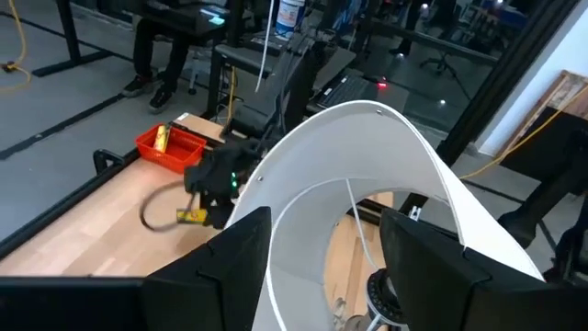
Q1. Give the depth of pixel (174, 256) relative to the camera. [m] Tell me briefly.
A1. Relative to the camera, pixel (174, 256) sits at a depth of 0.615 m.

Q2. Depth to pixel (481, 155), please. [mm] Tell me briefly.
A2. Pixel (481, 155) has a depth from the camera of 3323 mm.

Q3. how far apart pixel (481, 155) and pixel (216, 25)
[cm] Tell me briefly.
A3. From pixel (481, 155) to pixel (216, 25) it is 305.2 cm.

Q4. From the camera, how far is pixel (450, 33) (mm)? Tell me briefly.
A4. The depth of pixel (450, 33) is 3254 mm.

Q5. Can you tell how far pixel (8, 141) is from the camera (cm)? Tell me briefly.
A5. From the lens, pixel (8, 141) is about 181.7 cm away.

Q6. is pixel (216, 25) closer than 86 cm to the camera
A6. no

